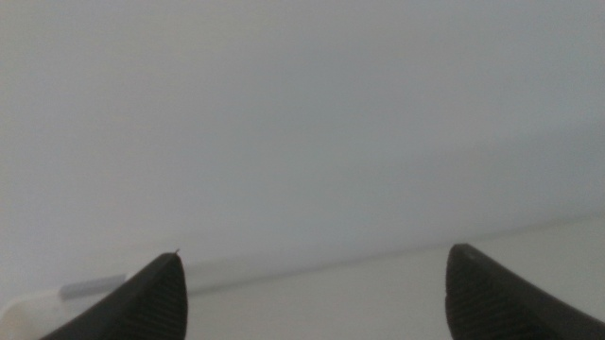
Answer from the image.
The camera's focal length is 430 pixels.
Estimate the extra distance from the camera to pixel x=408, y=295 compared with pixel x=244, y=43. 13.6 centimeters
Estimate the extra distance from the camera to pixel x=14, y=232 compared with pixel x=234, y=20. 8.5 centimeters
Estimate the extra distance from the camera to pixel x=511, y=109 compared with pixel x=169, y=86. 10.5 centimeters
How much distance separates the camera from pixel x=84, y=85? 48.9 centimeters
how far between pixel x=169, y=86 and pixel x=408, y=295 44.0 centimeters
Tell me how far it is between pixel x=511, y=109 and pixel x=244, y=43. 38.8 centimeters
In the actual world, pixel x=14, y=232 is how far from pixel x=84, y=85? 23.5 centimeters
